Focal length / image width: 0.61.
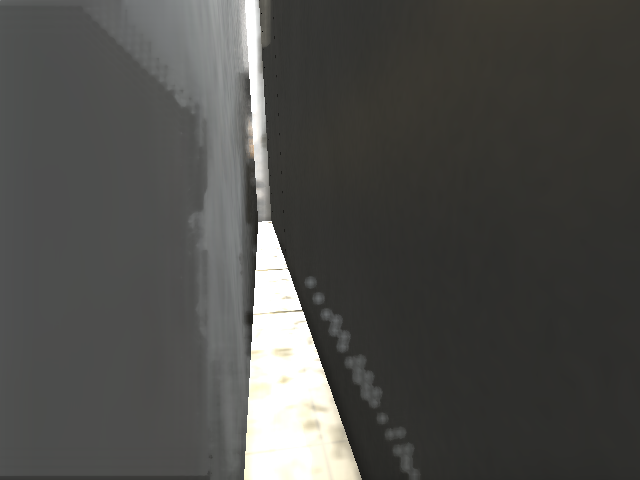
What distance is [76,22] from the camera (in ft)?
0.20

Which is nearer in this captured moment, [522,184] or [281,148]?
[522,184]

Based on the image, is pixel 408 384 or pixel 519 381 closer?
pixel 519 381

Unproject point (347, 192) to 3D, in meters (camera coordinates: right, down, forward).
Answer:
(0.021, -0.037, 0.309)

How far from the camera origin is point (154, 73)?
10.9 cm

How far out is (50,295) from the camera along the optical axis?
0.164 ft

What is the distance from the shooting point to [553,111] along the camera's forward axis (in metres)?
0.09

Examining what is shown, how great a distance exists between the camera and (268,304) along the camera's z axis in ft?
2.65

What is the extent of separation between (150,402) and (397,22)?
0.18m

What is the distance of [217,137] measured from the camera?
0.896ft

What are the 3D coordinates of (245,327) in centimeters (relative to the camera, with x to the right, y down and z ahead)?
(-8.9, 10.4, 47.4)

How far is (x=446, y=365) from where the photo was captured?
15.3 centimetres

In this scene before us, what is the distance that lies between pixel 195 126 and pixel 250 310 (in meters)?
0.50

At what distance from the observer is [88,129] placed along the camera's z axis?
0.06 meters

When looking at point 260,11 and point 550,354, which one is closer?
point 550,354

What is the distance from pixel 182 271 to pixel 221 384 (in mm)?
109

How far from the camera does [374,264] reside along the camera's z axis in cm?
24.5

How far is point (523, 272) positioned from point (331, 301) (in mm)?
320

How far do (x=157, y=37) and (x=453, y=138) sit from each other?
99 millimetres

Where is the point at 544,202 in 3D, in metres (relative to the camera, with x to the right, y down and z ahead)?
(0.054, -0.009, 0.095)

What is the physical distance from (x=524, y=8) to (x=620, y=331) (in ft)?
0.26

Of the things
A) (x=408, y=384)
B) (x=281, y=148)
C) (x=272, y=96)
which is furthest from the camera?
(x=272, y=96)

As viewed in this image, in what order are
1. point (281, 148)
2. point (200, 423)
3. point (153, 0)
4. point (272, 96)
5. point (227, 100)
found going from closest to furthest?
point (153, 0), point (200, 423), point (227, 100), point (281, 148), point (272, 96)
